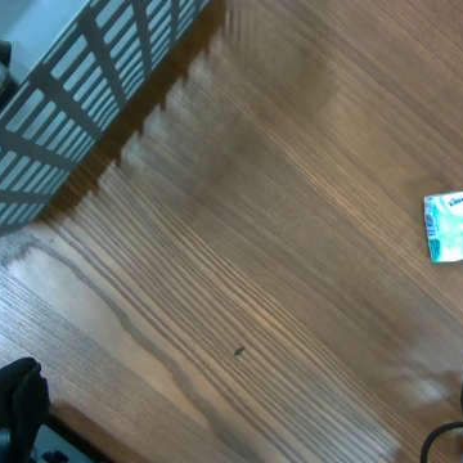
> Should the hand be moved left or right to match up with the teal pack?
Right
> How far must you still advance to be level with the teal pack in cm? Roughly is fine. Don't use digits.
Thirty-three centimetres
